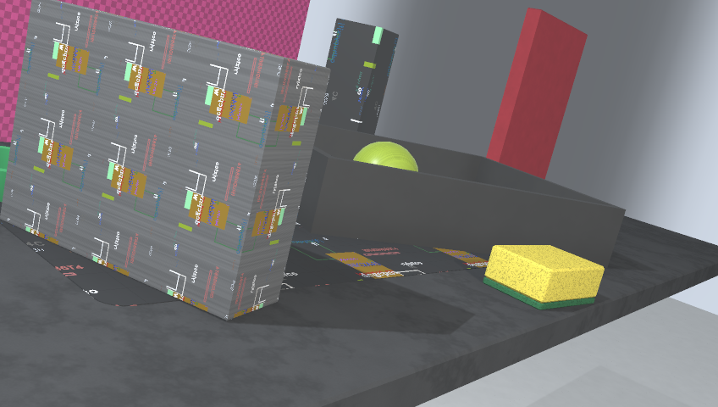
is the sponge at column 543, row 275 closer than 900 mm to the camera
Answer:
yep
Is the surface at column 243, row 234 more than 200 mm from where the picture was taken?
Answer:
yep
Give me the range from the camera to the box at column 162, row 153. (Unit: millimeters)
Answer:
Estimated at 423 mm.
